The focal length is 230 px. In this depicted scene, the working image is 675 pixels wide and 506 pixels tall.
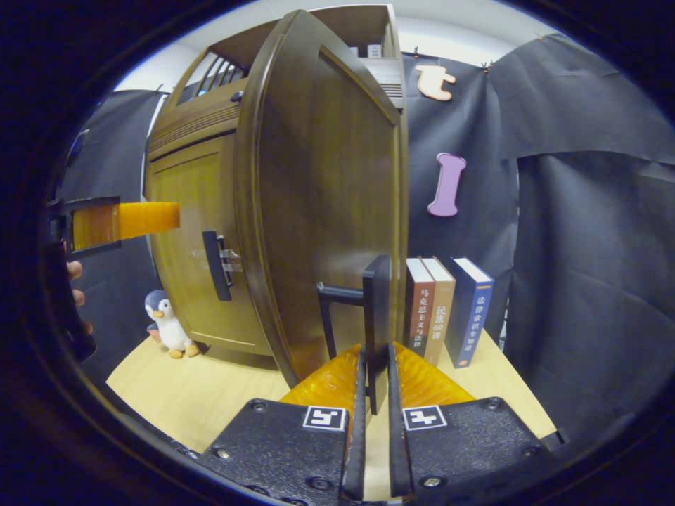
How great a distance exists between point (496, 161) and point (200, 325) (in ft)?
4.211

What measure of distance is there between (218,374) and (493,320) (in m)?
1.238

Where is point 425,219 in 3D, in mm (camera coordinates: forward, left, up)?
(924, -378, 169)

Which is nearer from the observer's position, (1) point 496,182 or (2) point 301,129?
(2) point 301,129

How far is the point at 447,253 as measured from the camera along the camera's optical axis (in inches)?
37.22

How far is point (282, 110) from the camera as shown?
9.9 centimetres

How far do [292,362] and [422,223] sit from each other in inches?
36.52

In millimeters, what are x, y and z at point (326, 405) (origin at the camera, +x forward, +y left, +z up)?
(73, 8, -70)

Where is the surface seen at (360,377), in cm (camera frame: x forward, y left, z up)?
(9.6, -0.9, -6.9)

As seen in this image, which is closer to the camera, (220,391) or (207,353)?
(220,391)

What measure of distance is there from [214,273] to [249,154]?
12.73 inches

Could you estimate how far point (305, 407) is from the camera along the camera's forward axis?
2.54 inches

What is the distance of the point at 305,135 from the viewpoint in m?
0.121

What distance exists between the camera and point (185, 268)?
1.347ft

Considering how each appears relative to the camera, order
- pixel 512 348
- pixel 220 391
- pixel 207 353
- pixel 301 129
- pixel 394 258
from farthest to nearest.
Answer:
1. pixel 512 348
2. pixel 207 353
3. pixel 220 391
4. pixel 394 258
5. pixel 301 129

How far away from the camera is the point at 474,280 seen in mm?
364

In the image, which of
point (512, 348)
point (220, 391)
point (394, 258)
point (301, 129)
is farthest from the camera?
point (512, 348)

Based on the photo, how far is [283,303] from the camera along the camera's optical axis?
124 mm

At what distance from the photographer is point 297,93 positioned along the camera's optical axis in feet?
0.342

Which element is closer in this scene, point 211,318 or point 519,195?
point 211,318

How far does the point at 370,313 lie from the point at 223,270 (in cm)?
32.1

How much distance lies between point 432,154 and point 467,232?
43.2 cm

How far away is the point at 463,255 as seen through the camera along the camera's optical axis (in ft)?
3.040
